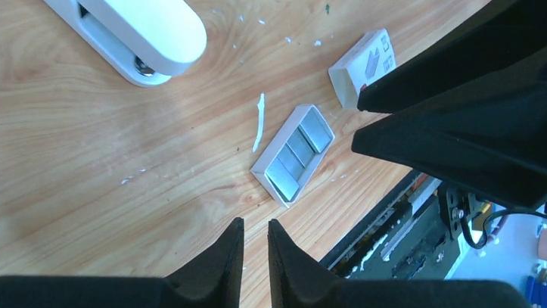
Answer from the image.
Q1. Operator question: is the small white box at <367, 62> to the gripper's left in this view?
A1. No

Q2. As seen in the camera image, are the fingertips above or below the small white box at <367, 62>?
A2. Below

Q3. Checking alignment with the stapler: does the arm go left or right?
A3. left

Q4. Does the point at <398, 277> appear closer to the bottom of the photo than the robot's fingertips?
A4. Yes

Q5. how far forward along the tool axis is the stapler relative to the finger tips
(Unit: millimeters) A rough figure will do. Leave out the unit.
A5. 27

